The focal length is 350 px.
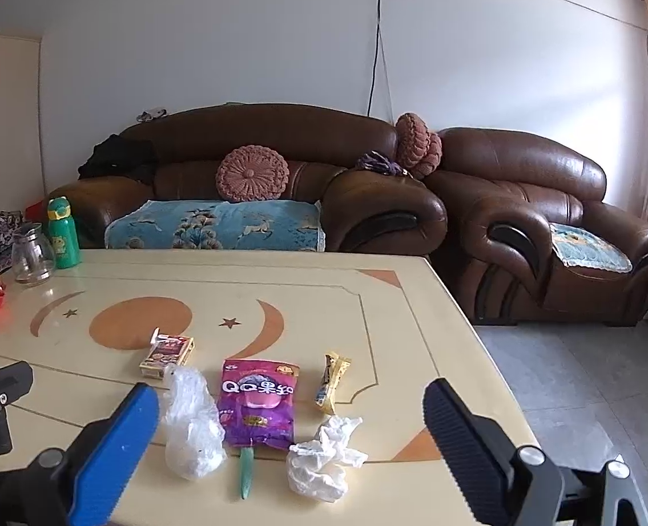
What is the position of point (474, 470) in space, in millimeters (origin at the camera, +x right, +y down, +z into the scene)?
(43, 56, 78)

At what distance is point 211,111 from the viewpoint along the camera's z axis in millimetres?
1834

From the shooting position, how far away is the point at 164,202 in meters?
1.647

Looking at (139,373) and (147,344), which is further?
(147,344)

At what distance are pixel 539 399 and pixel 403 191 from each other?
93.4 centimetres

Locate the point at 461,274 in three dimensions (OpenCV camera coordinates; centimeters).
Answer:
(59.2, 4.0, 143.6)

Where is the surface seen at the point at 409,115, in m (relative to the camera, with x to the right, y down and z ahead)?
(0.493, -0.837, 1.830)

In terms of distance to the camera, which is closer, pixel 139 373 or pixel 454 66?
pixel 139 373

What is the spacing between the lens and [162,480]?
30.0cm

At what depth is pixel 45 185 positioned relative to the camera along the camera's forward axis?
84.71 inches

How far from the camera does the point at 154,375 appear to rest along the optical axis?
0.449 metres

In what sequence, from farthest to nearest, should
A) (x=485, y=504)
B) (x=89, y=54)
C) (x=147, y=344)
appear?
1. (x=89, y=54)
2. (x=147, y=344)
3. (x=485, y=504)

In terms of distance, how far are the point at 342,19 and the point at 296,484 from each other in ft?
7.458

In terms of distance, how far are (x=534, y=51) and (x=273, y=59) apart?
5.738 ft

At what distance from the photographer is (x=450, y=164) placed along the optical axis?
6.078 ft

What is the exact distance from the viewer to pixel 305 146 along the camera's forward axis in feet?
5.866

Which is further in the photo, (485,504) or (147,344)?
(147,344)

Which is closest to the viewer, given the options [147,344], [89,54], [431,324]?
[147,344]

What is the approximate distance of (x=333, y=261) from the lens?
91.1 cm

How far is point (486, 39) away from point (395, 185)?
57.83 inches

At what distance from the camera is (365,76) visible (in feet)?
6.249

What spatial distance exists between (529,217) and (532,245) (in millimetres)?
128

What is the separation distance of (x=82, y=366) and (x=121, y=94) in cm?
220.7
